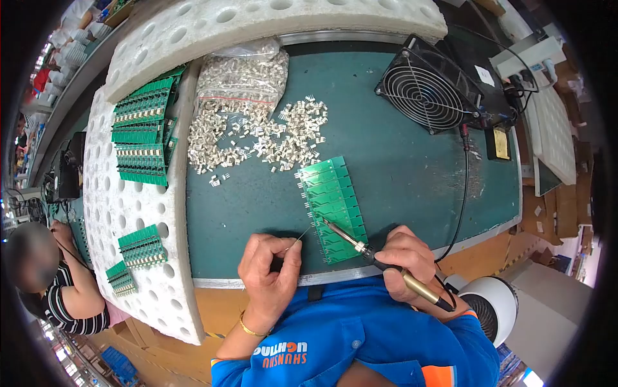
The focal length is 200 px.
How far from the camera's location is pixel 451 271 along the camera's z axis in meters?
1.071

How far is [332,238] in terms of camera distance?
0.880 ft

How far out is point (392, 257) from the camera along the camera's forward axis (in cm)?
19.1

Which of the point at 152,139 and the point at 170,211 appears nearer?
the point at 152,139

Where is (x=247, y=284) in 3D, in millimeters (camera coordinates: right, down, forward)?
(-66, 102, 207)

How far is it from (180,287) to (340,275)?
258 mm

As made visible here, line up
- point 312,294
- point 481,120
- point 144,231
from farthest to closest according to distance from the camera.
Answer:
point 312,294 → point 144,231 → point 481,120

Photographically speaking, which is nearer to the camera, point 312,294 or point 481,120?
point 481,120

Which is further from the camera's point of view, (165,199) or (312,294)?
(312,294)

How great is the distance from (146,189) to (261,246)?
218 mm

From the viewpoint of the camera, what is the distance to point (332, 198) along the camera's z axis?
0.861 feet

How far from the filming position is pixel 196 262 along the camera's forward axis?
0.936ft

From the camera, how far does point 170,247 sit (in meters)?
0.246

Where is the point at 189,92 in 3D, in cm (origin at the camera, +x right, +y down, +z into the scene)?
(-18.1, -16.3, 23.9)

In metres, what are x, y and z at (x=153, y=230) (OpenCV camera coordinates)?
(-0.243, 0.054, 0.245)

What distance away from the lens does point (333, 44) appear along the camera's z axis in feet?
0.824

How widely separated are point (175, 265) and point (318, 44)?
0.422 metres

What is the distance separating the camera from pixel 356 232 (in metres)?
0.264

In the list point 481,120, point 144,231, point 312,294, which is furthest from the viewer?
point 312,294

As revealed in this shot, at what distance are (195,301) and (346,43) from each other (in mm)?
519

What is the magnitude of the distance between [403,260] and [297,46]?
34.0cm

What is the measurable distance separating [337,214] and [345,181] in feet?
0.148

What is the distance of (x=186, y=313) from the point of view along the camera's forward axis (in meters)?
0.256
